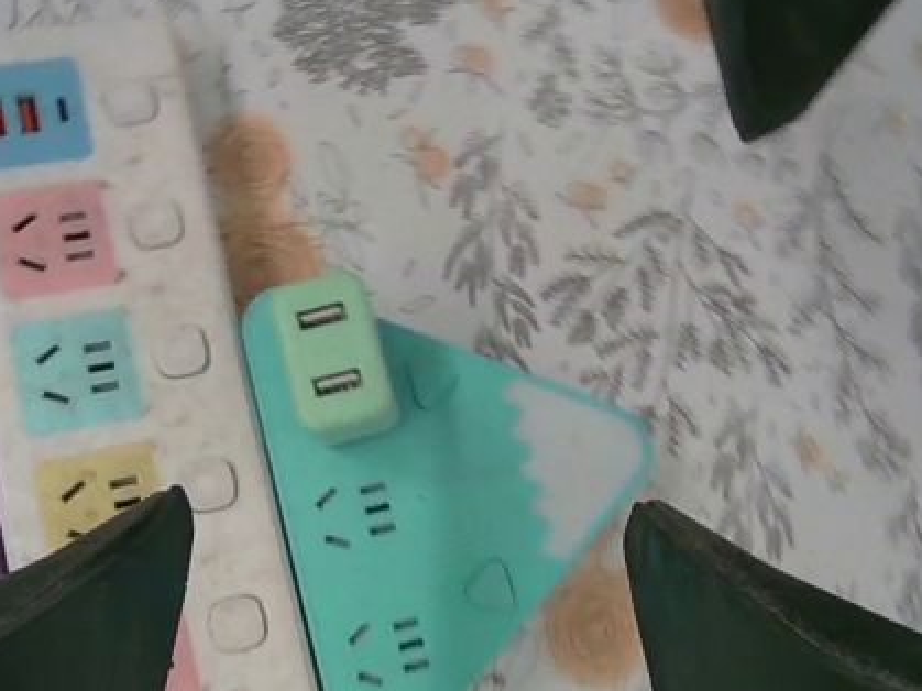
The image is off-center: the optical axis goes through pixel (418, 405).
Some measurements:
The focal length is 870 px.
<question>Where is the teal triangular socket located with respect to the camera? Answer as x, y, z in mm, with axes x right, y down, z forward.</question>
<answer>16, 42, 265</answer>
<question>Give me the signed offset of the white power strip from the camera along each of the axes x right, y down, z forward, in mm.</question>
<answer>-104, -25, 260</answer>
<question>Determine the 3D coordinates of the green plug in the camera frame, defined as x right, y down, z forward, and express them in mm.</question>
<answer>-23, -12, 224</answer>
